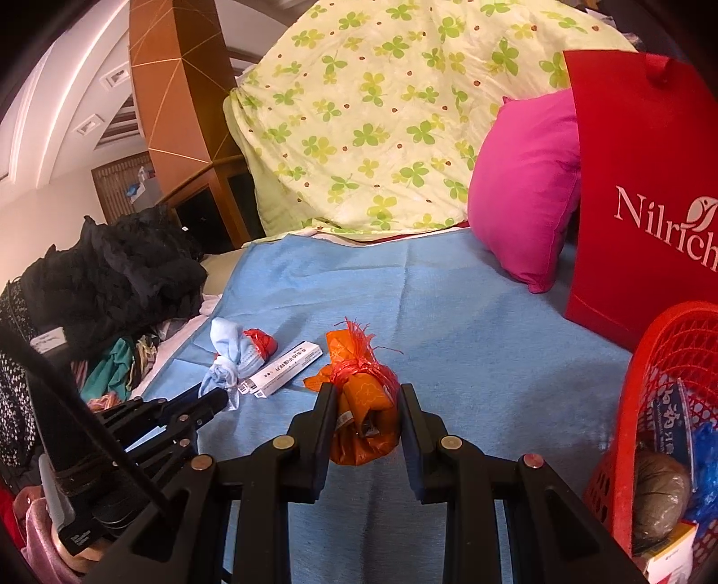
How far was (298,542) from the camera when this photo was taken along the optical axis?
0.574 feet

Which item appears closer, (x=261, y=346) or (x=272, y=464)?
(x=272, y=464)

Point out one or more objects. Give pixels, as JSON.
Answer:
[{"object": "red basket", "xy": [646, 395]}]

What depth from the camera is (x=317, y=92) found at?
0.782 m

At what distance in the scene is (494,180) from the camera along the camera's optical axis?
16.08 inches

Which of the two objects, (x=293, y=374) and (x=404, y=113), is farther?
(x=404, y=113)

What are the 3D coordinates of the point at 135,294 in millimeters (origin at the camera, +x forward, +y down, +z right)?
(571, -61, -633)

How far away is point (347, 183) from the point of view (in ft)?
2.891

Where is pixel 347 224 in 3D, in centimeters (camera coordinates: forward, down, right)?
(85.6, -29.6, -5.3)

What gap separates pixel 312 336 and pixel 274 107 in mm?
998

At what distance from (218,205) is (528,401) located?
117.3cm

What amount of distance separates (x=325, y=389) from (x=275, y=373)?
257mm

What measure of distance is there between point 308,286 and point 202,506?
1.946ft

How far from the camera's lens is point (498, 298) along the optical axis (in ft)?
1.231

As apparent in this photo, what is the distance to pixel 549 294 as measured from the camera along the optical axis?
0.352 m

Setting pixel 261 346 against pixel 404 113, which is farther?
pixel 404 113

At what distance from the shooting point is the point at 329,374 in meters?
0.130

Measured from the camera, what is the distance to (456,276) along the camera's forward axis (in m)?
0.464
